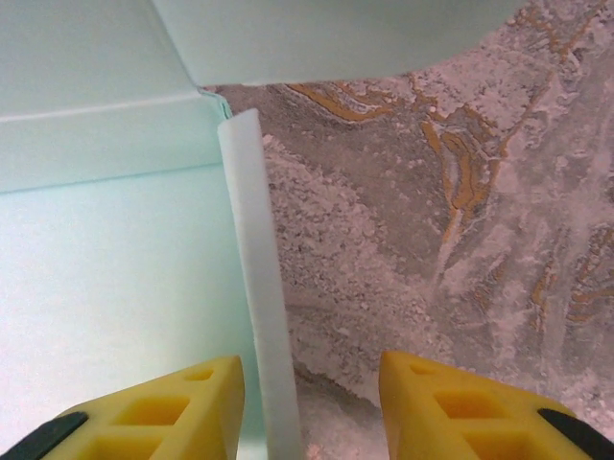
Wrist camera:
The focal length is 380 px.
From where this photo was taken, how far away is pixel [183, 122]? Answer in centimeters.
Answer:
Close to 9.4 centimeters.
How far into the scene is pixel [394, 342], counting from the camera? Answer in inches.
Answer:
About 4.2 inches from the camera.
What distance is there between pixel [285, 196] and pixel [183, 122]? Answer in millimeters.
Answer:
Best guess: 33 millimeters.
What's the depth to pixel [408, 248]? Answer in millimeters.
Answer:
Roughly 108 millimeters from the viewpoint.
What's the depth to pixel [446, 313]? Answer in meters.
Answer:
About 0.109 meters.
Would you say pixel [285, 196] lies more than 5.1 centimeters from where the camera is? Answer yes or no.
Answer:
yes
